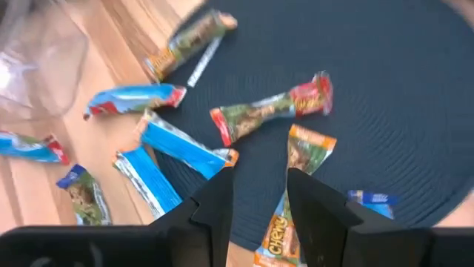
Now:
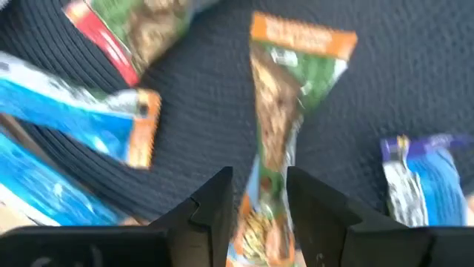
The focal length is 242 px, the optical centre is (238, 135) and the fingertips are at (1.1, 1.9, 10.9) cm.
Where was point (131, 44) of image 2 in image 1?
[234, 128]
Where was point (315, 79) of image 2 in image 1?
[316, 157]
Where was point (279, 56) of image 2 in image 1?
[300, 143]
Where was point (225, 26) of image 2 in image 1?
[277, 130]
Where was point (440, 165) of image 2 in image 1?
[383, 212]
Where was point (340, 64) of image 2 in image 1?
[327, 152]
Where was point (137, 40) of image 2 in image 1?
[238, 127]
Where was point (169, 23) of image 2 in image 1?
[253, 122]
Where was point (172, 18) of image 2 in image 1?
[255, 120]
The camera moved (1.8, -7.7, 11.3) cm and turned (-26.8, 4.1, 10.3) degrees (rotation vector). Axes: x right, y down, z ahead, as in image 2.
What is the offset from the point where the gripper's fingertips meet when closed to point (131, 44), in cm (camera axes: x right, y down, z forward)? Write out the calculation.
Match in image 1: (234, 128)
Lens distortion: small
With the camera's turn undone = (234, 128) rotated by (26.8, -4.1, -10.3) degrees = (202, 7)
Parallax in x = 202 - 131 = 71 px
Pixels from centre = 202 - 238 = -36 px
Depth = (focal length · move right - pixels from centre · move ahead) / parallax = (242 · 1.8 - (-36) · 11.3) / 71 = (435.6 - (-406.8)) / 71 = 842.4 / 71 = 11.9 cm
Right of the camera = (x - centre x) · depth / focal length = (131 - 238) · 11.9 / 242 = -5.3 cm
Down from the camera = (y - centre y) · depth / focal length = (44 - 135) · 11.9 / 242 = -4.5 cm
Offset = (right, down, depth) - fingertips = (-5.3, -4.5, 11.9) - (1.1, 1.9, 10.9) = (-6.4, -6.4, 1.0) cm
If I closed now, would that point be between the fingertips? no
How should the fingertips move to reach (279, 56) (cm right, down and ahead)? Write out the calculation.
Match in image 1: (300, 143)
Lens distortion: small
With the camera's turn undone = (300, 143) rotated by (26.8, -4.1, -10.3) degrees = (277, 13)
Parallax in y = 13 - 56 = -43 px
Pixels from centre = 13 - 135 = -122 px
Depth = (focal length · move down - pixels from centre · move ahead) / parallax = (242 · (-7.7) - (-122) · 11.3) / (-43) = (-1863.4 - (-1378.6)) / (-43) = -484.8 / (-43) = 11.3 cm
Right of the camera = (x - centre x) · depth / focal length = (279 - 238) · 11.3 / 242 = 1.9 cm
Down from the camera = (y - centre y) · depth / focal length = (56 - 135) · 11.3 / 242 = -3.7 cm
Offset = (right, down, depth) - fingertips = (1.9, -3.7, 11.3) - (1.1, 1.9, 10.9) = (0.8, -5.6, 0.4) cm
If I closed now, would that point be between the fingertips? no
